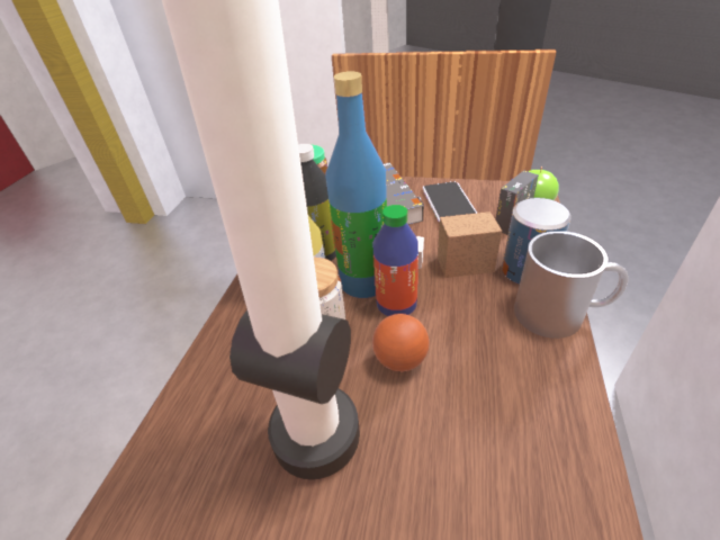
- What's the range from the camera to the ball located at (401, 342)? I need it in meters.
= 0.482
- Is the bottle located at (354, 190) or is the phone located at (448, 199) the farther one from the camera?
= phone
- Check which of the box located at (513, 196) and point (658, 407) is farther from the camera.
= point (658, 407)
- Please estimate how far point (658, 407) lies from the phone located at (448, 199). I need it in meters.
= 0.680
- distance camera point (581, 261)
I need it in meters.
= 0.547
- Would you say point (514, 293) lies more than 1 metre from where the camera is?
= No
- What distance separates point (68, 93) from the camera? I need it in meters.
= 1.614
